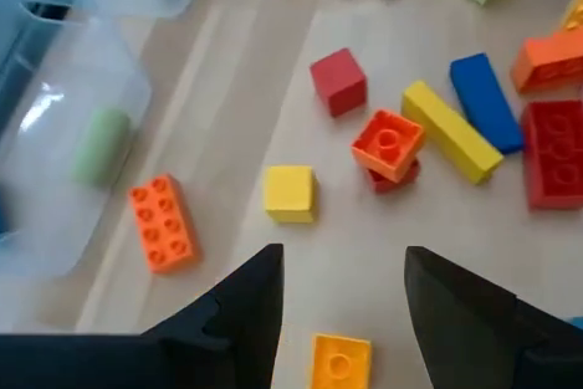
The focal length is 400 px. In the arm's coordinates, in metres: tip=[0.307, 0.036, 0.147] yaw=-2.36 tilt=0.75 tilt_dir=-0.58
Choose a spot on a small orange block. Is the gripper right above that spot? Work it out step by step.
Small orange block: at (168, 239)
Going straight down, the gripper lands at: (360, 316)
Error right in the picture: about -0.125 m
Error up in the picture: about 0.050 m
Picture right, in the arm's axes = (cos(yaw), sin(yaw)) = (cos(-2.36), sin(-2.36)) = (-0.710, -0.704)
Picture up, in the arm's axes = (-sin(yaw), cos(yaw)) = (0.704, -0.710)
Move = error right * picture right + error up * picture up = -0.125 * (-0.710, -0.704) + 0.050 * (0.704, -0.710) = (0.124, 0.052) m
Goal = tip + move = (0.307, 0.036) + (0.124, 0.052) = (0.431, 0.088) m
Length of the move = sqrt(0.124^2 + 0.052^2) = 0.134 m
Lined up (within 0.02 m)? 0.134 >= 0.02, so no
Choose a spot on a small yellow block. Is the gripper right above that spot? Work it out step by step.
Small yellow block: at (290, 183)
Going straight down, the gripper lands at: (360, 316)
Error right in the picture: about -0.039 m
Error up in the picture: about 0.080 m
Picture right, in the arm's axes = (cos(yaw), sin(yaw)) = (cos(-2.36), sin(-2.36)) = (-0.710, -0.704)
Picture up, in the arm's axes = (-sin(yaw), cos(yaw)) = (0.704, -0.710)
Move = error right * picture right + error up * picture up = -0.039 * (-0.710, -0.704) + 0.080 * (0.704, -0.710) = (0.084, -0.029) m
Goal = tip + move = (0.307, 0.036) + (0.084, -0.029) = (0.391, 0.007) m
Length of the move = sqrt(0.084^2 + (-0.029)^2) = 0.089 m
Lined up (within 0.02 m)? 0.089 >= 0.02, so no
